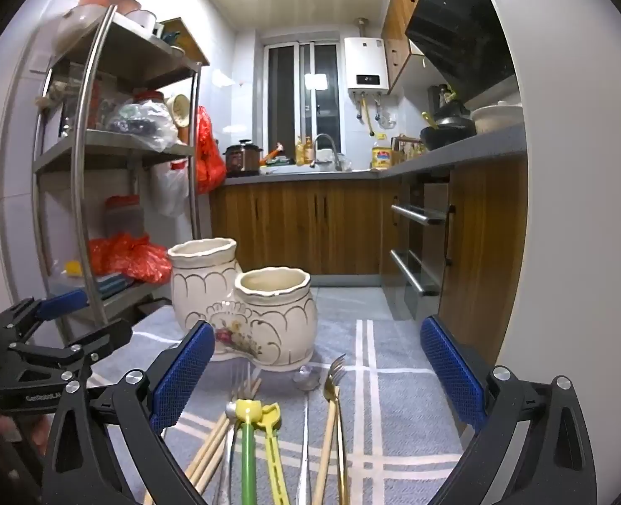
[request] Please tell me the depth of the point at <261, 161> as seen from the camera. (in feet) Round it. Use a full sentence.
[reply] The z-distance from the camera to the point at <261, 161> is 7 feet.
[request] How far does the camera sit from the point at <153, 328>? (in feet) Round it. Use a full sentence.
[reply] The point at <153, 328> is at a depth of 1 foot.
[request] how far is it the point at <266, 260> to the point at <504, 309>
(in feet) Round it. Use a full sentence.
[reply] The segment joining the point at <266, 260> and the point at <504, 309> has a length of 5 feet.
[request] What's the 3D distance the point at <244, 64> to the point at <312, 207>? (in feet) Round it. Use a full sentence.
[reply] From the point at <244, 64> to the point at <312, 207> it is 5 feet.
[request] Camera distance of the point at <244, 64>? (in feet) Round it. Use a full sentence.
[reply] In this image, the depth of the point at <244, 64> is roughly 6 feet.
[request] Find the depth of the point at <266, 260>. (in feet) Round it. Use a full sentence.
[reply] From the viewpoint of this photo, the point at <266, 260> is 6 feet away.
